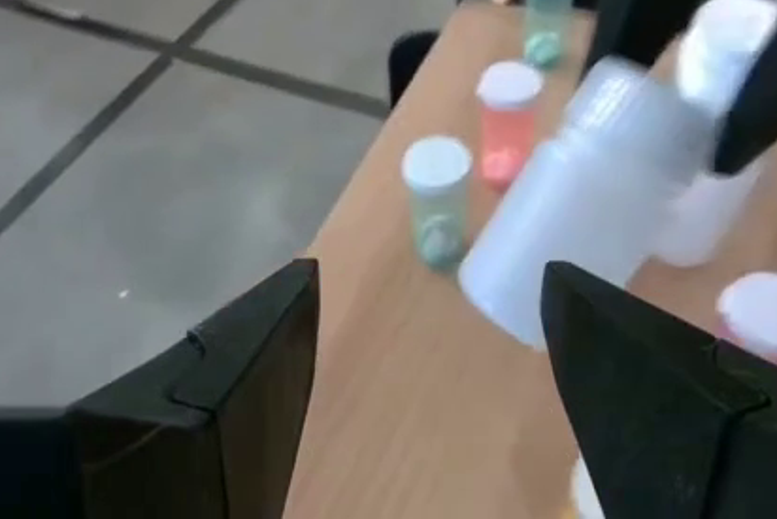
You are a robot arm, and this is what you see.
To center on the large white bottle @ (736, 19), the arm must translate right.
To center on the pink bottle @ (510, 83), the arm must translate right.
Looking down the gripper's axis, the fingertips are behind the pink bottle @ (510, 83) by 17.0 cm.
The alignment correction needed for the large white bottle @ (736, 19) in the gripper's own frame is 13.1 cm to the right and 3.4 cm up.
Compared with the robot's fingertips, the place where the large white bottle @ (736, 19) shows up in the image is higher.
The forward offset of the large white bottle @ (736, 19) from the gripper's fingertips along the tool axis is 15.8 cm.
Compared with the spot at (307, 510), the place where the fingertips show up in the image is higher.
